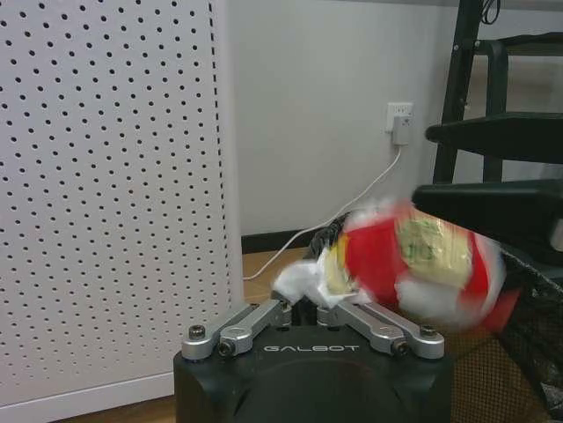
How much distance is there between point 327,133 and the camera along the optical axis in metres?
1.00

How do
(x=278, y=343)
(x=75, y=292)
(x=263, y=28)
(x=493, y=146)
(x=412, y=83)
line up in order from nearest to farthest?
1. (x=278, y=343)
2. (x=493, y=146)
3. (x=75, y=292)
4. (x=263, y=28)
5. (x=412, y=83)

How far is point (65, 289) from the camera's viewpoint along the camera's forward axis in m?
0.41

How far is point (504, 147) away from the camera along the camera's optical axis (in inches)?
6.62

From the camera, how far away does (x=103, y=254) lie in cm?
41.4

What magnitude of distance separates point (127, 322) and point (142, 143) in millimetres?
235

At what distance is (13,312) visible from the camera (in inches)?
16.00

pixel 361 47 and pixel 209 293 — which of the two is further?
pixel 361 47

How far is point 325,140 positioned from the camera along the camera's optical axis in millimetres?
1008

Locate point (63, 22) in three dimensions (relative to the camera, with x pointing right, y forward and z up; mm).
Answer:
(-213, 329, 186)

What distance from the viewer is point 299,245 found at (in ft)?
3.56

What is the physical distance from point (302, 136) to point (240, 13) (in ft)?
1.12

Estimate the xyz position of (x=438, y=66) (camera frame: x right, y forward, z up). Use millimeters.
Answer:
(458, 1024, 444)

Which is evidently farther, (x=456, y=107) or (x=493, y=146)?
(x=456, y=107)

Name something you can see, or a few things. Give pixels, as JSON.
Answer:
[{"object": "wrapper", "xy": [413, 265]}]

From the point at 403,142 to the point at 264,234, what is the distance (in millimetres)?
504

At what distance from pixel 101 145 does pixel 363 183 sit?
0.85m

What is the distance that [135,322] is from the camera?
45.5cm
